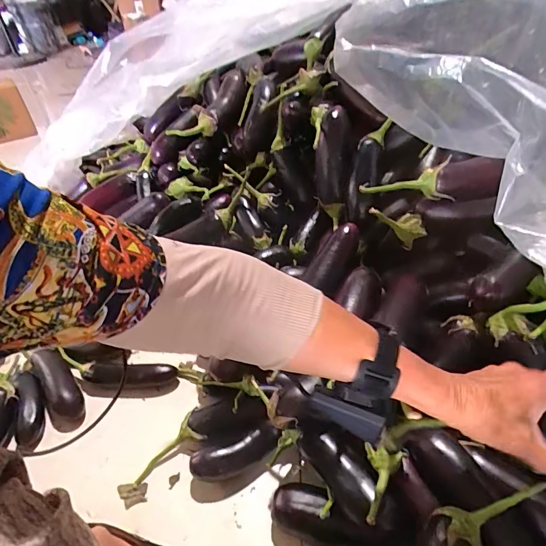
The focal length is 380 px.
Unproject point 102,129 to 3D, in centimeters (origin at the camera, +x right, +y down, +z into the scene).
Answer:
(-45.8, -38.7, 103.5)

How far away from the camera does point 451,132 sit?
0.59 m

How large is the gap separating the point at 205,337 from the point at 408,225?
40.6 centimetres

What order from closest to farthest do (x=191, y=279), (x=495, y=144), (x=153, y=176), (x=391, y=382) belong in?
1. (x=191, y=279)
2. (x=391, y=382)
3. (x=495, y=144)
4. (x=153, y=176)

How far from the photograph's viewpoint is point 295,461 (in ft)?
1.96

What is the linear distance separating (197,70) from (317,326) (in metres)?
0.98

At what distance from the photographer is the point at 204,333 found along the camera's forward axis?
0.933ft

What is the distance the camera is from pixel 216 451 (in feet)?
1.80

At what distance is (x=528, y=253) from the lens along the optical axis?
47.6 centimetres

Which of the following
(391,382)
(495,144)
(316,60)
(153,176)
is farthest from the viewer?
(153,176)

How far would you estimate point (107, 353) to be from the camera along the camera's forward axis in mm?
764

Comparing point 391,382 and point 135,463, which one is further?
point 135,463

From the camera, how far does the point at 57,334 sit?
0.23 m

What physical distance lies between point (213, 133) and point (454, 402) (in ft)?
2.52

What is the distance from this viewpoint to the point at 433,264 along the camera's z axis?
62.4cm

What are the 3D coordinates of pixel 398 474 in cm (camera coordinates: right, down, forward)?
(15.3, 24.7, 47.1)

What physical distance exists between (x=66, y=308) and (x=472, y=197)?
582 millimetres

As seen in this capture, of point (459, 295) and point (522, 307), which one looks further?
point (459, 295)

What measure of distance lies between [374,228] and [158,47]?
0.91 metres

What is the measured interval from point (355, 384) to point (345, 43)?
22.50 inches

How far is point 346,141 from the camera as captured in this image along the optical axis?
2.247 ft

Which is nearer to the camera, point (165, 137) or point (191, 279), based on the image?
point (191, 279)

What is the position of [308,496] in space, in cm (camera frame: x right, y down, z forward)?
(4.7, 29.1, 50.2)
